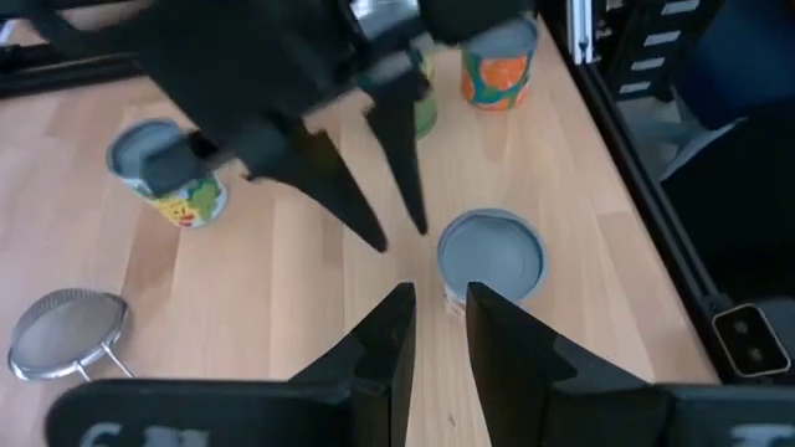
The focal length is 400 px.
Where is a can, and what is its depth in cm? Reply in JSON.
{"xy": [498, 54], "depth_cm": 31.9}
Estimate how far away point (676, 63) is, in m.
0.583
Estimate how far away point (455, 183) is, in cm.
33.3
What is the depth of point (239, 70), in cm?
11.9
